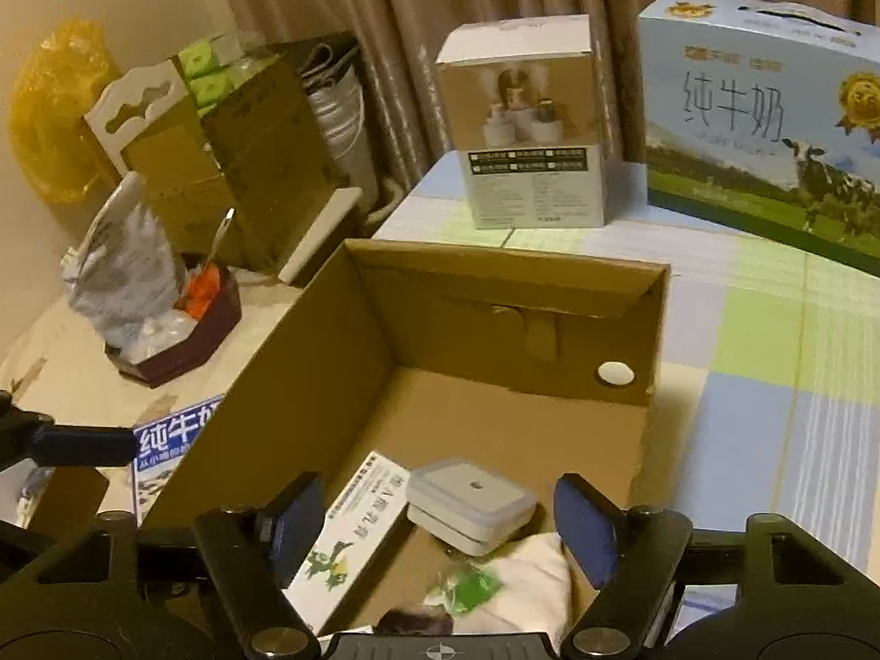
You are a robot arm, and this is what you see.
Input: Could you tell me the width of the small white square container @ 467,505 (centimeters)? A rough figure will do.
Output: about 7 cm
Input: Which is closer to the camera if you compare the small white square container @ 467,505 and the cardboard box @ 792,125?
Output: the small white square container
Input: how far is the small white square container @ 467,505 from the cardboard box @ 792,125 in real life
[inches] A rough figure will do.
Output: about 15 in
